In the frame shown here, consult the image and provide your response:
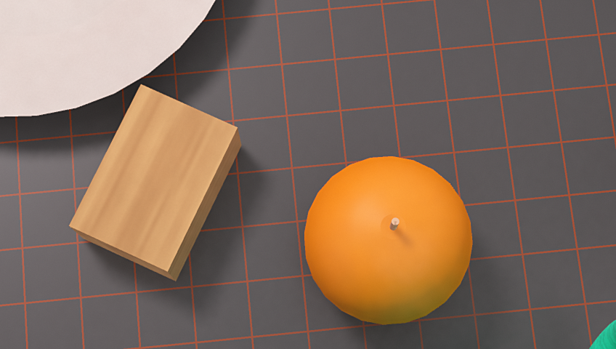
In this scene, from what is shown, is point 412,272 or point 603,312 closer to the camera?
point 412,272

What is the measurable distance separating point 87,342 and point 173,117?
0.298ft

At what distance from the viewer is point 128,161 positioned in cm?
43.3

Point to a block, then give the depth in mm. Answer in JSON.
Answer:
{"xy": [157, 182], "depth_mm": 432}

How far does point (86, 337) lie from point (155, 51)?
111 millimetres

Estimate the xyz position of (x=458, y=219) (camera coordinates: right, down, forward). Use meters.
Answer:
(0.052, 0.016, 0.410)

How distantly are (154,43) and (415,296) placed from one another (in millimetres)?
140

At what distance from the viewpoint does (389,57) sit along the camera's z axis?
1.544 ft

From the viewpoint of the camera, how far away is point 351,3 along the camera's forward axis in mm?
476

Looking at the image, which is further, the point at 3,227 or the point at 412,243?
the point at 3,227

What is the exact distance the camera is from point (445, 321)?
17.66 inches

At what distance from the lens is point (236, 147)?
0.454 metres

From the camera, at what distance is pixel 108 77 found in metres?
0.449

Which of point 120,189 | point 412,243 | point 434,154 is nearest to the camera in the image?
point 412,243

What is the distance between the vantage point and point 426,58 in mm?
471

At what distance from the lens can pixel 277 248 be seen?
454mm

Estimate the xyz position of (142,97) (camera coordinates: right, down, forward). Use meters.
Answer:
(-0.061, -0.029, 0.438)

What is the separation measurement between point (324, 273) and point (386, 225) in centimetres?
2.9
